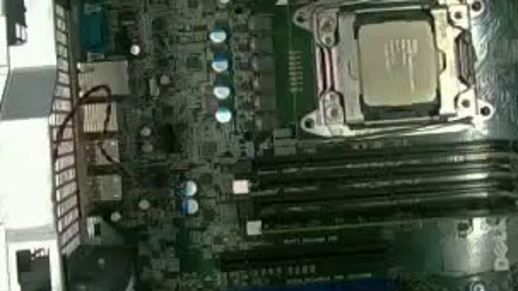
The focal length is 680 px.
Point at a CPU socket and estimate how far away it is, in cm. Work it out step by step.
Location: (394, 53)
Opposite edges: (316, 68), (473, 58)
Apparent span = √((473 − 316)² + (68 − 58)²) = 157 px
Physical span ≈ 8.3 cm
Depth = focal length × physical span / apparent span = 680 × 8.3 / 157 = 35.9 cm
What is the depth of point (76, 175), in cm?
31.3
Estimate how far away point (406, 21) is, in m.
0.353
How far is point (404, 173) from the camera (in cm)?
35.5
